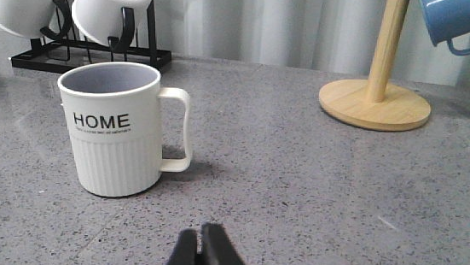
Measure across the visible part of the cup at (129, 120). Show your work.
Physical size ≈ 11.5 cm
Edges: (117, 62), (145, 189)
Size in the image = √((145 - 117)² + (189 - 62)²) = 130 px
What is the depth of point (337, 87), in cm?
55.4
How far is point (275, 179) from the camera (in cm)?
38.9
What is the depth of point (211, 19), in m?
0.71
